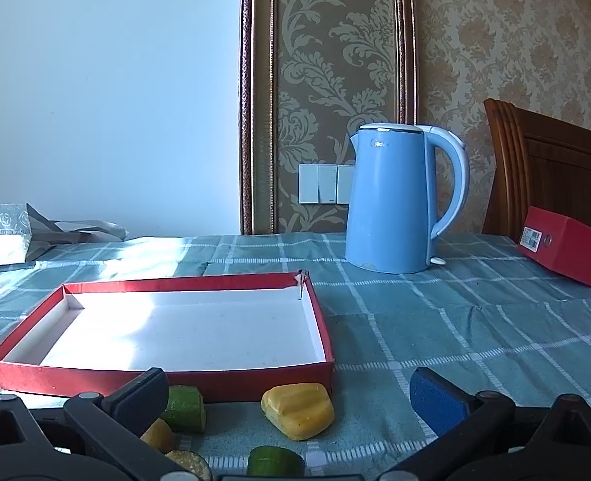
Can you estimate how far the point at 546,353 is from the point at 386,456 in m?
=> about 0.242 metres
Could you tell me how far apart the point at 361,68 and the point at 54,310 really are in m?
=> about 0.773 metres
What is the distance between the point at 221,315 and the point at 471,254, measured point to point in m?
=> about 0.496 metres
Looking at this photo, what's the depth of the point at 386,456 in m?
=> about 0.213 metres
